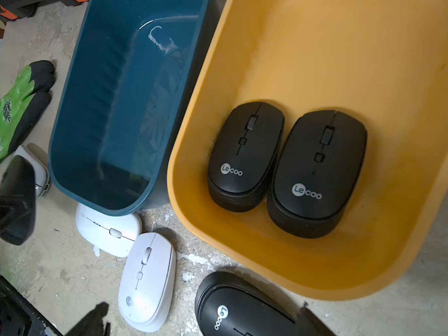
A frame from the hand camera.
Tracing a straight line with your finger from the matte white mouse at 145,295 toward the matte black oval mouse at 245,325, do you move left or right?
right
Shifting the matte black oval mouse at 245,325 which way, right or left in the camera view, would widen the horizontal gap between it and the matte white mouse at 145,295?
right
